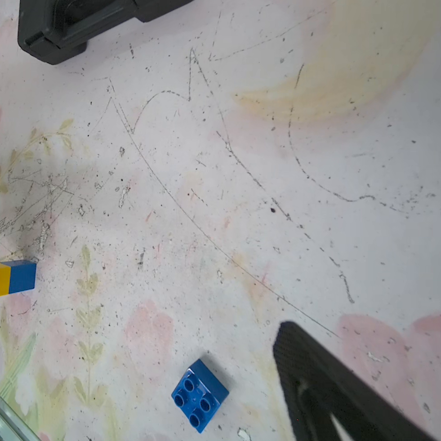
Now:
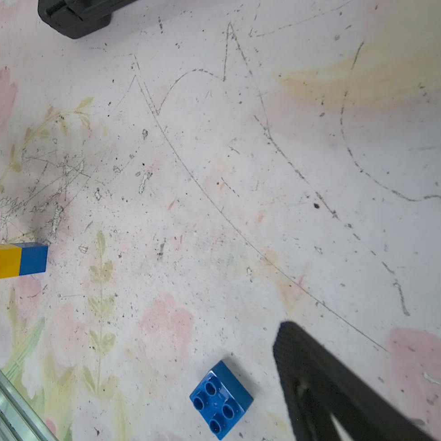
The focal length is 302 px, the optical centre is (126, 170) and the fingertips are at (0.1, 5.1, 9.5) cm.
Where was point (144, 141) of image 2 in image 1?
[121, 158]
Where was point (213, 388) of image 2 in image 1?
[191, 384]
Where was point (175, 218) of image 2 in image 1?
[153, 229]
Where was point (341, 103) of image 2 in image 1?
[288, 118]
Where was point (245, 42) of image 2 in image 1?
[206, 66]
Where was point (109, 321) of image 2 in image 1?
[96, 331]
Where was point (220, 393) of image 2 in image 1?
[198, 389]
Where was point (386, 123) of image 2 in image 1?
[325, 135]
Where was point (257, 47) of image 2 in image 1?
[216, 70]
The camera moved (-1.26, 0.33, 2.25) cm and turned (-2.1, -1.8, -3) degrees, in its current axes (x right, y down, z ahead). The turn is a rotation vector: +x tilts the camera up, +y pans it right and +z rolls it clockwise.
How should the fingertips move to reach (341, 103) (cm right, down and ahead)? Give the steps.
Match in image 1: (288, 118)
Lens distortion: small
With the camera's turn undone = (288, 118) rotated by (2.1, 1.8, 3) degrees = (304, 115)
Parallax in x = 304 - 341 = -37 px
Pixels from centre = 304 - 126 = 178 px
Depth = (focal length * move right - pixels from centre * move ahead) / parallax = (302 * (-1.26) - 178 * 2.25) / (-37) = (-380.52 - 400.5) / (-37) = -781.02 / (-37) = 21.1 cm
Right of the camera ≈ 15.0 cm
Down from the camera ≈ -4.3 cm
Offset = (right, down, depth) - fingertips = (15.0, -4.3, 21.1) - (0.1, 5.1, 9.5) = (14.9, -9.4, 11.6) cm
Between the fingers? no
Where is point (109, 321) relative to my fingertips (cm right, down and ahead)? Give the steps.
Match in image 1: (96, 331)
Lens distortion: small, but non-square pixels can throw off triangulation
Depth by eye ≈ 31.9 cm
Right of the camera ≈ -1.9 cm
Down from the camera ≈ 14.9 cm
Offset = (right, down, depth) - fingertips = (-1.9, 14.9, 31.9) - (0.1, 5.1, 9.5) = (-2.0, 9.8, 22.4) cm
Between the fingers? no
